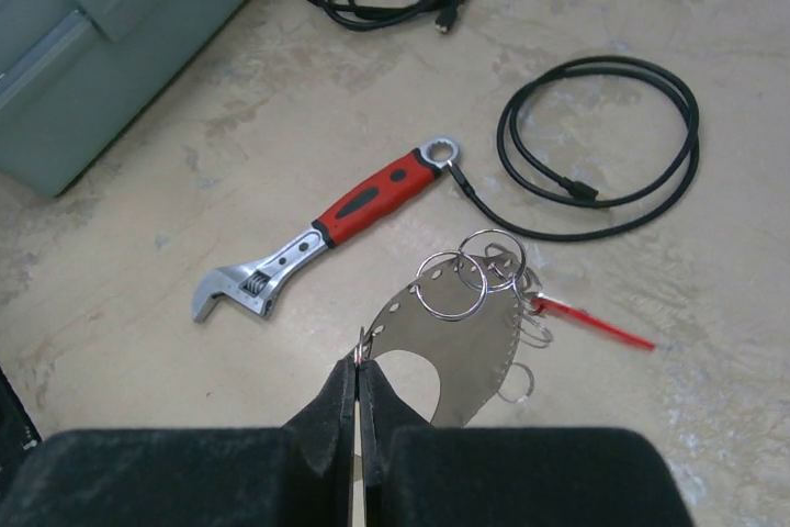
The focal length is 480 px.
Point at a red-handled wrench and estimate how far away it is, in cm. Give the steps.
Pixel: (250, 282)
Edges: (195, 320), (439, 174)
Span in the image = sqrt((439 - 195)**2 + (320 - 174)**2) = 284 px
Physical span ~ 23.0 cm
Depth = focal length * physical span / span in the image = 480 * 23.0 / 284 = 38.9 cm
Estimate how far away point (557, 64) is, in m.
0.41
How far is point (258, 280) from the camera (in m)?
0.38
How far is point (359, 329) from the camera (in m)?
0.35
